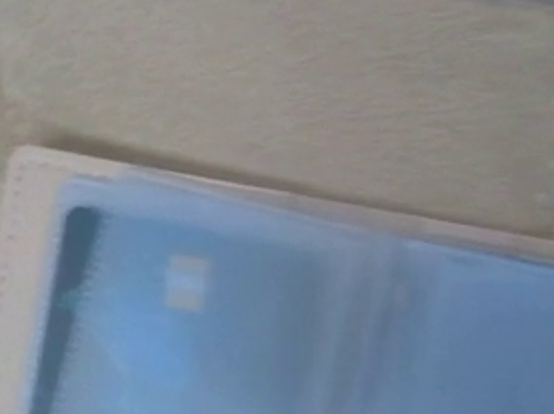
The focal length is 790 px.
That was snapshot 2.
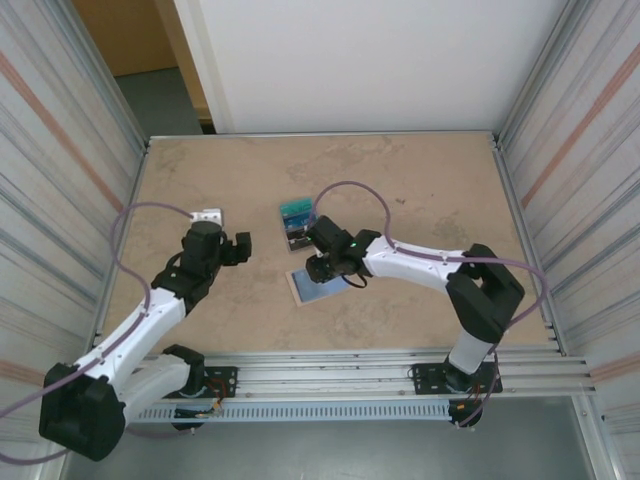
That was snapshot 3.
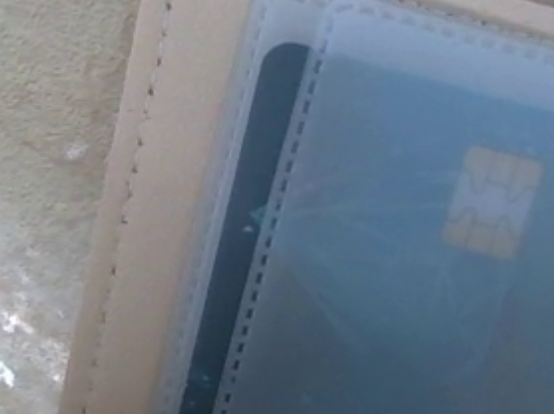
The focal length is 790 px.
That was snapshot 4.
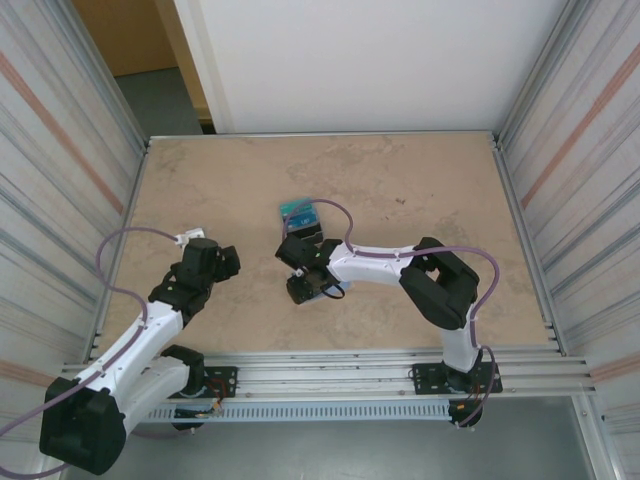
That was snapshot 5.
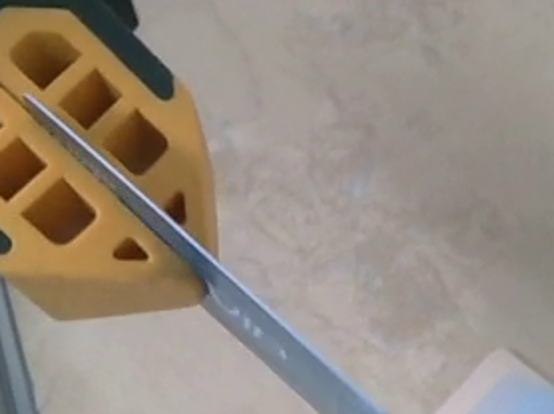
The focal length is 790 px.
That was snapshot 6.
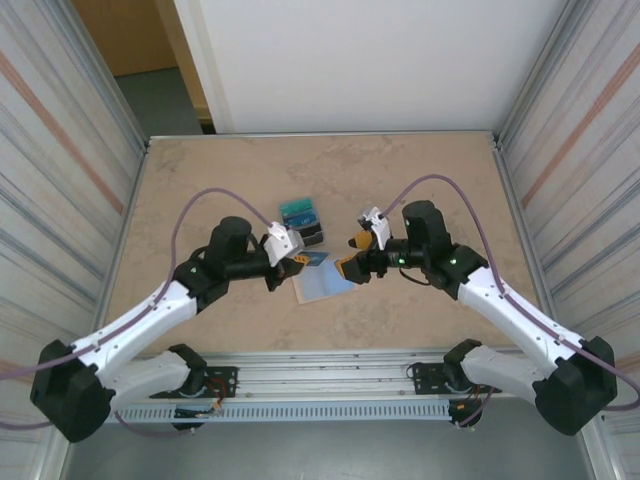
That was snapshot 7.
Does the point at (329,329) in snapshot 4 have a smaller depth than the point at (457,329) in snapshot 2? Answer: yes
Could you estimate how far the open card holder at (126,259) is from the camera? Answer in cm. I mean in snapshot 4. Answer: 9.8 cm
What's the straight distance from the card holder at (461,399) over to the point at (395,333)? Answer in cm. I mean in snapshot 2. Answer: 1.7 cm
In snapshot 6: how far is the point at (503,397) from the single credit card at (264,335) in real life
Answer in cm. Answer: 19.7 cm
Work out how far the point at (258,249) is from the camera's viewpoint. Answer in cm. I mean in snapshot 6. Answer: 43.4 cm
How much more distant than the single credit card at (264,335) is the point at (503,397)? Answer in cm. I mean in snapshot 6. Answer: 16.3 cm
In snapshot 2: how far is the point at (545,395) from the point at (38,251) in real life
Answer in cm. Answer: 10.6 cm
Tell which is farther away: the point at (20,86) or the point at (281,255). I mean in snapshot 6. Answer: the point at (281,255)
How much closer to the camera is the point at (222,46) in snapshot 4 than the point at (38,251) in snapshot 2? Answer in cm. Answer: 7.4 cm
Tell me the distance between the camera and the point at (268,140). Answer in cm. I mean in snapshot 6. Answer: 48.9 cm
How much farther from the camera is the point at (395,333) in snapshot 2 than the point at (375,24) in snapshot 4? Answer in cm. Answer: 6.0 cm
